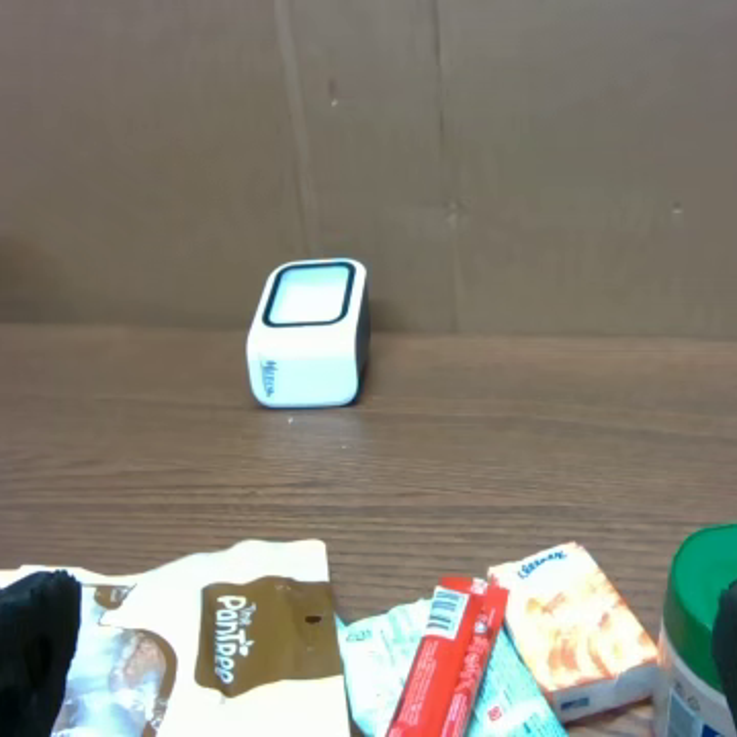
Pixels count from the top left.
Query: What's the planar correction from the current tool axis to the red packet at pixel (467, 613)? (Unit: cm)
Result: right: 2.9 cm and down: 14.8 cm
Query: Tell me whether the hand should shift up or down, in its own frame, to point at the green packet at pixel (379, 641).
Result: down
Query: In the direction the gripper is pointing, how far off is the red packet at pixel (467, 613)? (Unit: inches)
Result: roughly 5.8 in
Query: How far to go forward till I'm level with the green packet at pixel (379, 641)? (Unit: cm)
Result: roughly 14.5 cm
